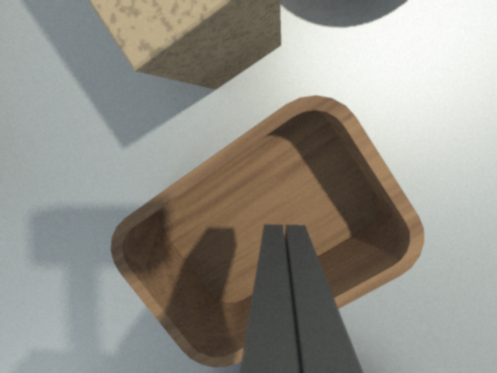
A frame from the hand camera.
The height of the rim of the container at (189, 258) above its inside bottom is 5 cm.
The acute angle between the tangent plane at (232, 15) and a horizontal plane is 90 deg.
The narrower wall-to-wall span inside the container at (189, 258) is 8 cm.
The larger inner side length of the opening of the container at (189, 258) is 13 cm.
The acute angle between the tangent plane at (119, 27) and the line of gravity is 90 deg.
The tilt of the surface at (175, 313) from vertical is 0 deg.
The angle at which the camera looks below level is 76 deg.
